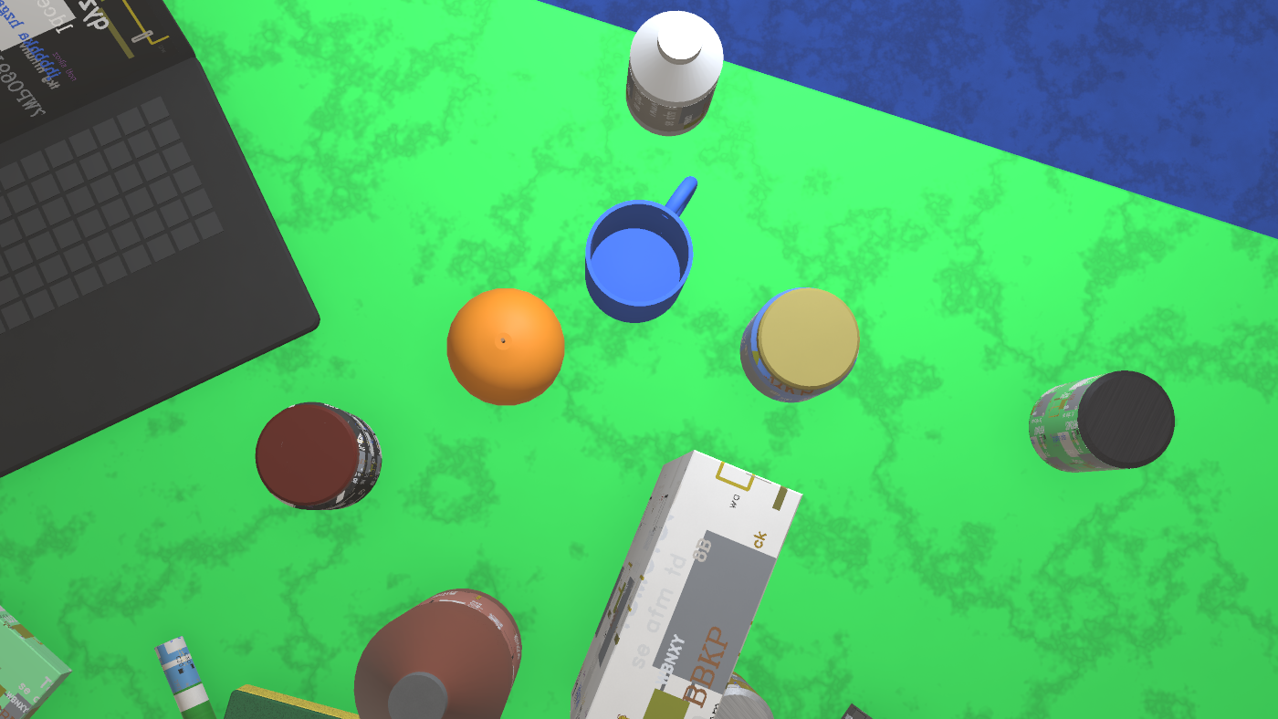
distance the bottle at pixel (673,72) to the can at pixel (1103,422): 37.1 cm
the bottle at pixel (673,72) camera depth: 104.7 cm
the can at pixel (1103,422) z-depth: 103.4 cm
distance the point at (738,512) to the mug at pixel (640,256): 36.1 cm
